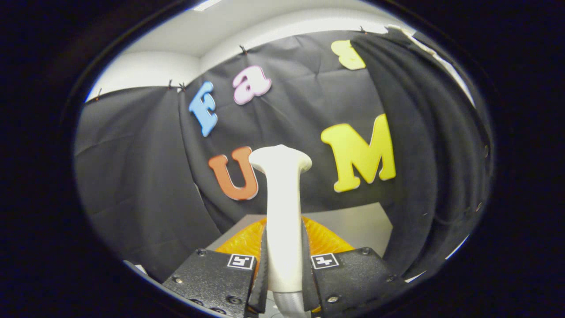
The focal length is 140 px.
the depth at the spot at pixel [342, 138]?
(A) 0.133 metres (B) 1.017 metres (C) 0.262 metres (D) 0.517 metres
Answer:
D
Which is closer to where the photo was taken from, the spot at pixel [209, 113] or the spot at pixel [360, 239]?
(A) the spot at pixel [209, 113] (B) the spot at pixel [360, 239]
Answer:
B
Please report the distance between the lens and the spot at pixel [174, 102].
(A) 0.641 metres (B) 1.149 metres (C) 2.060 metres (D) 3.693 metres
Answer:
A
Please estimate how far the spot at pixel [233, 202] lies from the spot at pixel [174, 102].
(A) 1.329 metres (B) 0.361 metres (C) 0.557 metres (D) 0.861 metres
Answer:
D
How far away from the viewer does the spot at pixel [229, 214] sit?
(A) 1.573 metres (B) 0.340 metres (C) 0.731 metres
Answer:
C
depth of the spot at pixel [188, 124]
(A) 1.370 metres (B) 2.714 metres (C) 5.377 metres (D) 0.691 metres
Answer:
D
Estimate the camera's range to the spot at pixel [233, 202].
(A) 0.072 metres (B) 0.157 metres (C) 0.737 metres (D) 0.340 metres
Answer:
C
